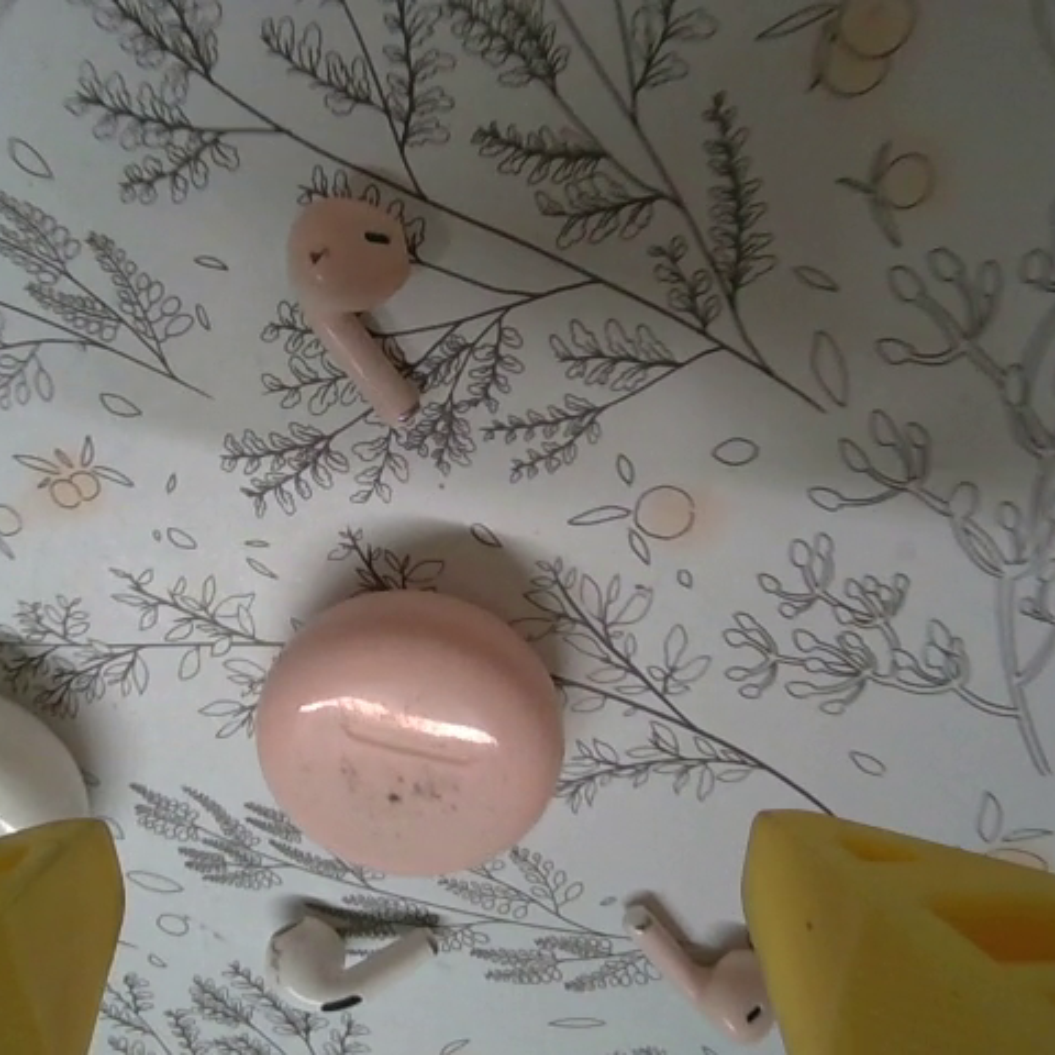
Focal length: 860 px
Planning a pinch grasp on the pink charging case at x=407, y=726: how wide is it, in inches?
Approx. 1.9 inches
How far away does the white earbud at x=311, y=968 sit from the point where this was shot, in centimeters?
Approx. 16.2 centimeters
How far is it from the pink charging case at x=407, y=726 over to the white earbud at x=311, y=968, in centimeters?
Approx. 6.7 centimeters
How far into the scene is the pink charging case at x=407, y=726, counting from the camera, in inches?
Approx. 5.0 inches
